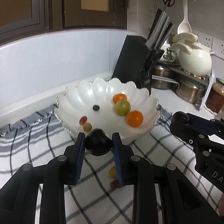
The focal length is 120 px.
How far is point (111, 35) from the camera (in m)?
0.442
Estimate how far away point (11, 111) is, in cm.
32.2
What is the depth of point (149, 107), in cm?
32.9
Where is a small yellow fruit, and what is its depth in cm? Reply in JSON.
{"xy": [112, 171], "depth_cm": 20.7}
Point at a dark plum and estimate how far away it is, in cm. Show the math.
Location: (98, 144)
Endpoints: (88, 151), (106, 135)
Apparent span = √((106 − 88)² + (151 − 135)²) = 24 px
Real span ≈ 2.5 cm
Depth = focal length × real span ÷ apparent span = 120 × 2.5 ÷ 24 = 12.5 cm
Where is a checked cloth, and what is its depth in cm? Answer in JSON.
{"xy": [8, 170], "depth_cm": 20.0}
